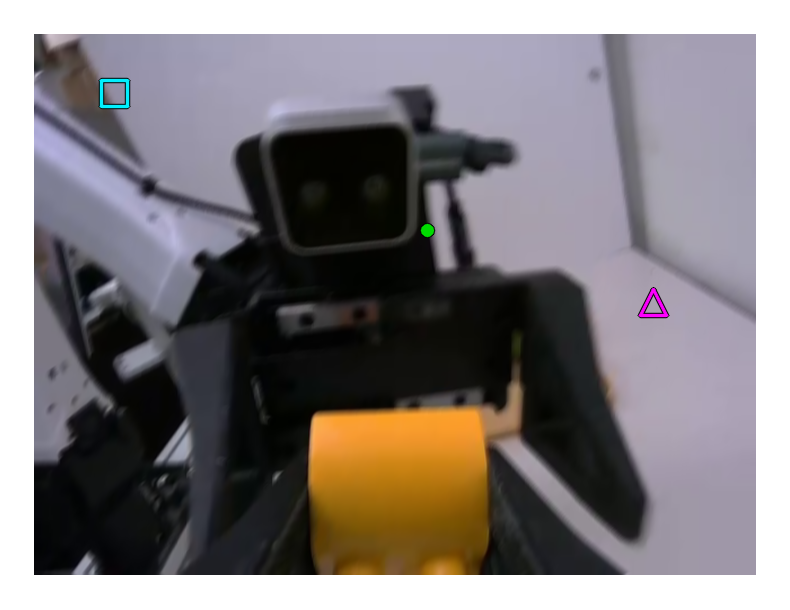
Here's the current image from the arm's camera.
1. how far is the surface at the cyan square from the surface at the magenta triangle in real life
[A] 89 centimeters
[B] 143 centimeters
A
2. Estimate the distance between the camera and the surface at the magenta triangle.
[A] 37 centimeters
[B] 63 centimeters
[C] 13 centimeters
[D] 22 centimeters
B
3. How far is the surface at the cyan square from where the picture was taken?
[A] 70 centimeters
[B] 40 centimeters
A
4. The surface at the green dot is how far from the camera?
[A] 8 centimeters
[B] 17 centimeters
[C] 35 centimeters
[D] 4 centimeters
B
